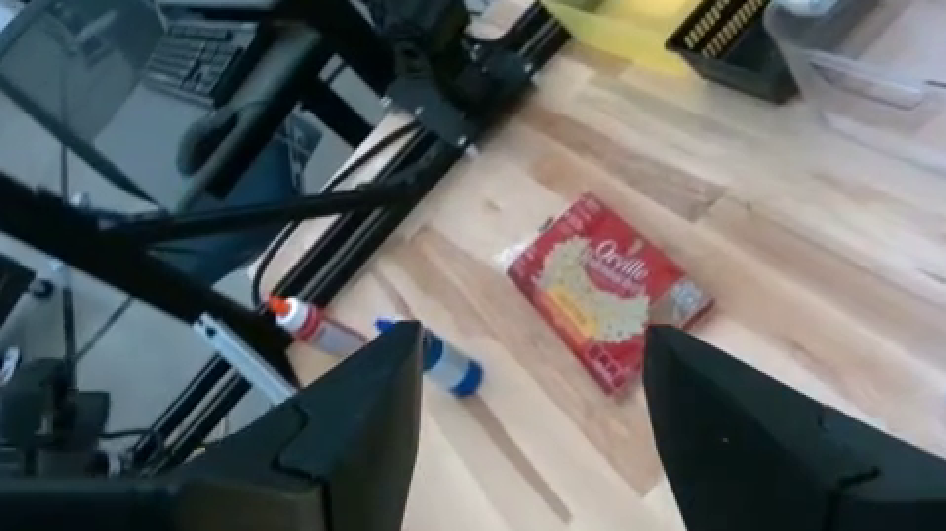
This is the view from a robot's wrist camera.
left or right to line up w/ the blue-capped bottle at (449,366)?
left
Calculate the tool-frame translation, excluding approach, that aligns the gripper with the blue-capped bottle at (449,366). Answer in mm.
33 millimetres left, then 221 millimetres down
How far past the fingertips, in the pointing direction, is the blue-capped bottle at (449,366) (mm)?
about 355 millimetres
